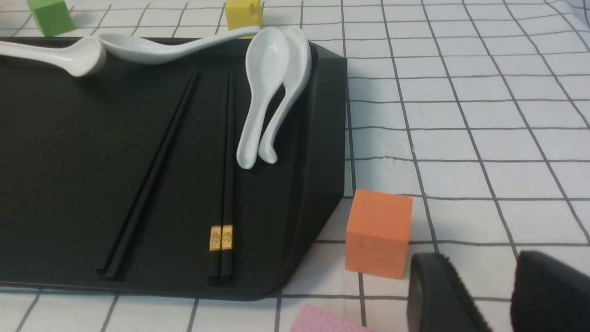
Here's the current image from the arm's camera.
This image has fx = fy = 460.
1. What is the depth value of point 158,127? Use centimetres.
Close to 38.4cm.
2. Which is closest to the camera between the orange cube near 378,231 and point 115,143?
I'd say the orange cube near 378,231.
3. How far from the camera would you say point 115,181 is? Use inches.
Somewhere near 13.3in.
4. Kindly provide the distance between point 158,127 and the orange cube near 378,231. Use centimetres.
21.7cm
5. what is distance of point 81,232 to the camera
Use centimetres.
About 30.3cm.
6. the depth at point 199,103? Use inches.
It's 16.1in away.
